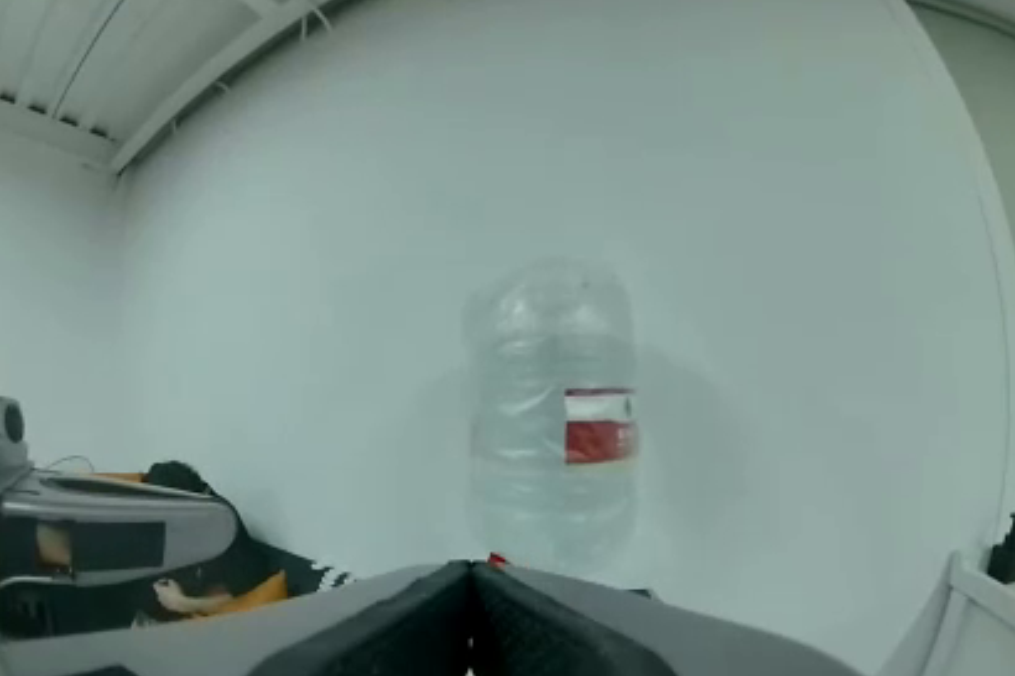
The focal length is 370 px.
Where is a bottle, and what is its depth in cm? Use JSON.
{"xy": [555, 407], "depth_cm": 48.1}
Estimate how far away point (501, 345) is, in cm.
51.6
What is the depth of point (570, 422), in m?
0.475
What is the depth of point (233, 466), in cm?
115.8
